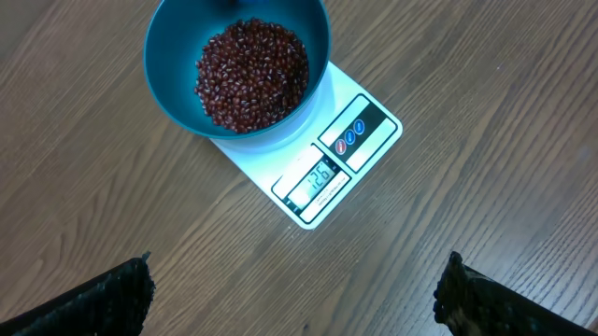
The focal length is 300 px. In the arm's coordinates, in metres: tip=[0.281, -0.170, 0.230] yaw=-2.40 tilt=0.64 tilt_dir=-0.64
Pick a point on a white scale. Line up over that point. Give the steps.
White scale: at (306, 160)
Where the gripper would land: (328, 237)
Error right in the image ≈ -0.023 m
Error up in the image ≈ 0.082 m
Image right, in the arm's axes = (cos(yaw), sin(yaw)) = (cos(-2.40), sin(-2.40)) = (-0.737, -0.675)
Image up, in the arm's axes = (-sin(yaw), cos(yaw)) = (0.675, -0.737)
Move = error right * image right + error up * image up = -0.023 * (-0.737, -0.675) + 0.082 * (0.675, -0.737) = (0.072, -0.045) m
New position = tip + move = (0.281, -0.170) + (0.072, -0.045) = (0.353, -0.215) m
Distance to move = sqrt(0.072^2 + (-0.045)^2) = 0.085 m
Lined up to begin with (within 0.02 m)? 0.085 >= 0.02, so no
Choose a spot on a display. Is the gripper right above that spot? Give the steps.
Display: at (320, 175)
Where the gripper would land: (328, 237)
Error right in the image ≈ -0.007 m
Error up in the image ≈ 0.065 m
Image right, in the arm's axes = (cos(yaw), sin(yaw)) = (cos(-2.40), sin(-2.40)) = (-0.737, -0.675)
Image up, in the arm's axes = (-sin(yaw), cos(yaw)) = (0.675, -0.737)
Move = error right * image right + error up * image up = -0.007 * (-0.737, -0.675) + 0.065 * (0.675, -0.737) = (0.049, -0.043) m
New position = tip + move = (0.281, -0.170) + (0.049, -0.043) = (0.330, -0.213) m
Distance to move = sqrt(0.049^2 + (-0.043)^2) = 0.065 m
Lined up (within 0.02 m)? 0.065 >= 0.02, so no
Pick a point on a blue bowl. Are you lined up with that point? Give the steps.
Blue bowl: at (190, 20)
Where the gripper would land: (328, 237)
Error right in the image ≈ -0.134 m
Error up in the image ≈ 0.215 m
Image right, in the arm's axes = (cos(yaw), sin(yaw)) = (cos(-2.40), sin(-2.40)) = (-0.737, -0.675)
Image up, in the arm's axes = (-sin(yaw), cos(yaw)) = (0.675, -0.737)
Move = error right * image right + error up * image up = -0.134 * (-0.737, -0.675) + 0.215 * (0.675, -0.737) = (0.244, -0.068) m
New position = tip + move = (0.281, -0.170) + (0.244, -0.068) = (0.525, -0.238) m
Distance to move = sqrt(0.244^2 + (-0.068)^2) = 0.253 m
Lined up (within 0.02 m)? 0.253 >= 0.02, so no
